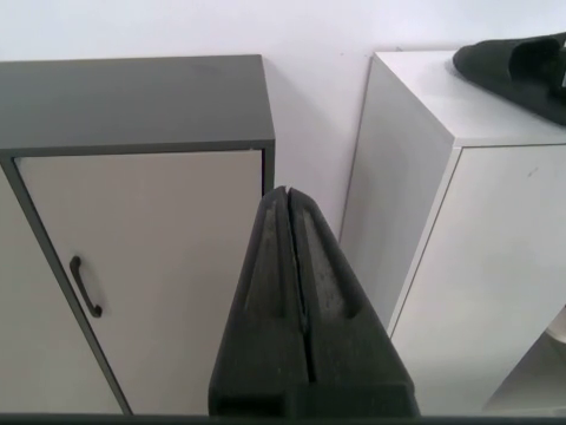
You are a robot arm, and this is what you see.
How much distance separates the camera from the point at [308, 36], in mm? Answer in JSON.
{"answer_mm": 582}

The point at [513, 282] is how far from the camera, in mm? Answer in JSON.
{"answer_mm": 540}

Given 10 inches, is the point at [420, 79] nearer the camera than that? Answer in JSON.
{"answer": false}

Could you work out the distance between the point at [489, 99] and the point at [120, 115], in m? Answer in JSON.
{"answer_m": 0.409}

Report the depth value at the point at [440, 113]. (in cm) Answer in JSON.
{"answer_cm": 43.0}

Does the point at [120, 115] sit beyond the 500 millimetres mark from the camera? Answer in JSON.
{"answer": false}

